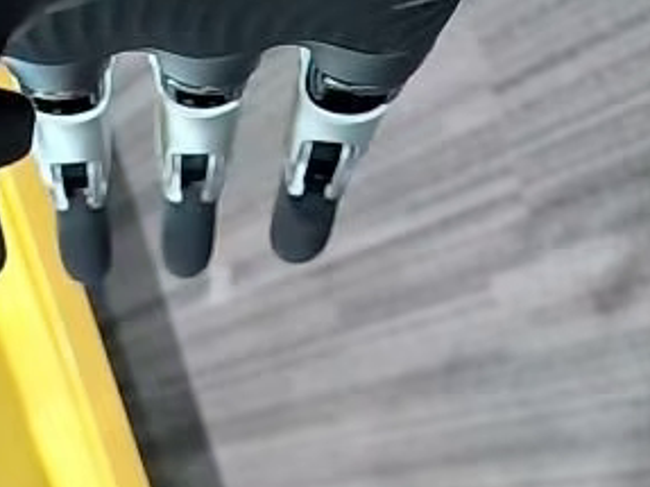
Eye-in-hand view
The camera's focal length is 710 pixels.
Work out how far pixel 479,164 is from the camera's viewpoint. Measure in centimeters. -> Around 64 centimeters.
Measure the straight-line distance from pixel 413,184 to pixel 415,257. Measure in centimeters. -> Close to 6 centimeters.
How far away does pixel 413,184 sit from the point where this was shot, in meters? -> Looks like 0.67 meters.
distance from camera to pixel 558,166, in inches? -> Pixel 558,166 sits about 24 inches away.
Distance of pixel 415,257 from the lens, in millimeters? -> 671 millimeters, roughly.
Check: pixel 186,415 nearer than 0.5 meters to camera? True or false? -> False
